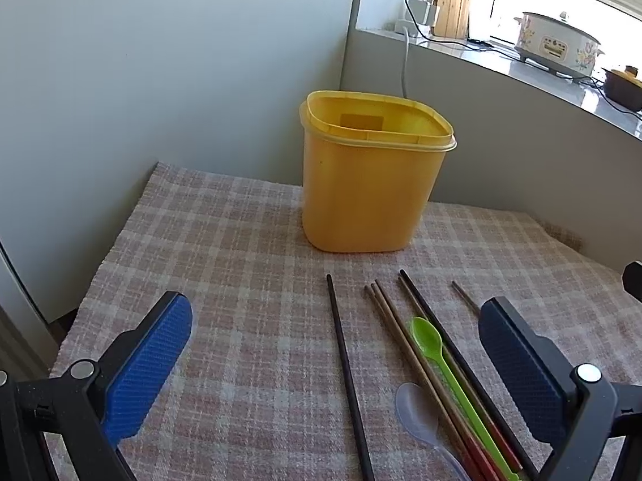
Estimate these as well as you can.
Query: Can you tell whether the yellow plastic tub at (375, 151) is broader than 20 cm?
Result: No.
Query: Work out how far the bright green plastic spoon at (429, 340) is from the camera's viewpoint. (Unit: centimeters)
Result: 24.9
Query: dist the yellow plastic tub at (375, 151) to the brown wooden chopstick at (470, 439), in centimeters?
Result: 22.6
